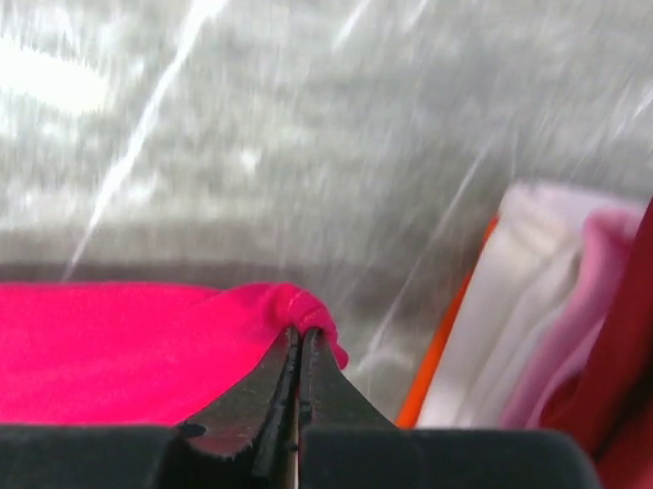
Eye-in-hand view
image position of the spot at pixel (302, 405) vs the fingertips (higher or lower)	lower
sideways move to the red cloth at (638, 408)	80 mm to the right
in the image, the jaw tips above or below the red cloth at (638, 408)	above
